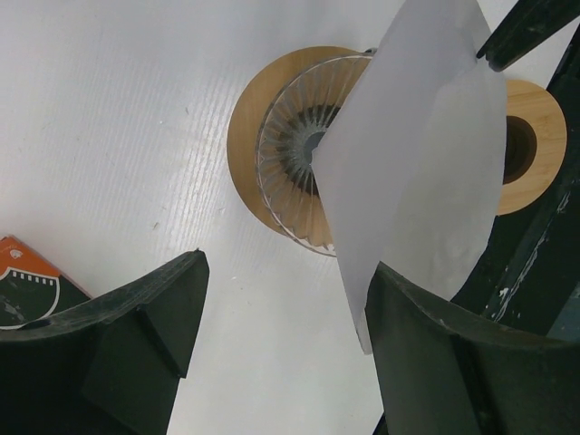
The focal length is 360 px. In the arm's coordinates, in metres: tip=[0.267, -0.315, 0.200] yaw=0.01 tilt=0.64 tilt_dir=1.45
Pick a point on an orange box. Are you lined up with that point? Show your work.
Orange box: pixel (23, 283)
Going straight down, the gripper lands at: (273, 187)
Error right in the picture ≈ -0.209 m
Error up in the picture ≈ -0.070 m
Picture right, in the arm's axes = (cos(yaw), sin(yaw)) = (cos(0.01), sin(0.01)) = (1.000, 0.010)
Picture up, in the arm's axes = (-sin(yaw), cos(yaw)) = (-0.010, 1.000)
Move = error right × picture right + error up × picture up = -0.209 × (1.000, 0.010) + (-0.070) × (-0.010, 1.000) = (-0.208, -0.072) m
Target = tip + move = (0.267, -0.315) + (-0.208, -0.072) = (0.059, -0.387) m
Distance to move = √((-0.208)² + (-0.072)²) = 0.220 m
Lined up (within 0.02 m)? 0.220 ≥ 0.02, so no
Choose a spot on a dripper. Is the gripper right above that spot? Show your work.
Dripper: pixel (290, 172)
Going straight down, the gripper lands at: (273, 187)
Error right in the picture ≈ 0.008 m
Error up in the picture ≈ 0.027 m
Picture right, in the arm's axes = (cos(yaw), sin(yaw)) = (cos(0.01), sin(0.01)) = (1.000, 0.010)
Picture up, in the arm's axes = (-sin(yaw), cos(yaw)) = (-0.010, 1.000)
Move = error right × picture right + error up × picture up = 0.008 × (1.000, 0.010) + 0.027 × (-0.010, 1.000) = (0.008, 0.027) m
Target = tip + move = (0.267, -0.315) + (0.008, 0.027) = (0.275, -0.288) m
Distance to move = √(0.008² + 0.027²) = 0.028 m
Lined up (within 0.02 m)? 0.028 ≥ 0.02, so no
